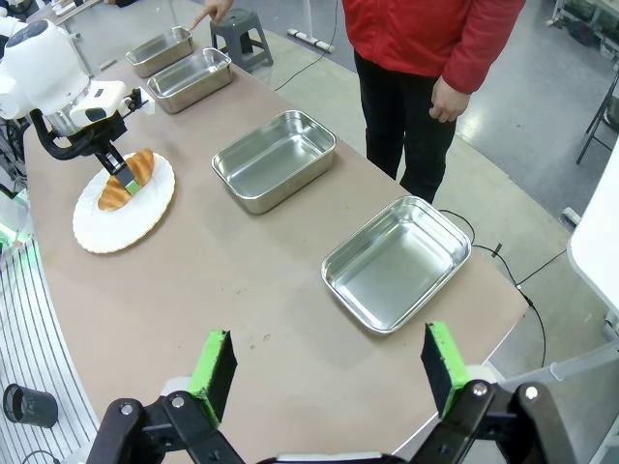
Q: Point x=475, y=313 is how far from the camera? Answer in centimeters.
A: Around 43.7 cm
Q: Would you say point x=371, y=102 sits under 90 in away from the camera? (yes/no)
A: Yes
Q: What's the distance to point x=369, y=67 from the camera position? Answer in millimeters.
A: Around 921 mm
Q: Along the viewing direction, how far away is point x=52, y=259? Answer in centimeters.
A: Around 54.1 cm
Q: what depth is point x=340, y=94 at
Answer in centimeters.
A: Around 207.0 cm
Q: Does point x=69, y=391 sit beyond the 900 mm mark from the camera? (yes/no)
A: No
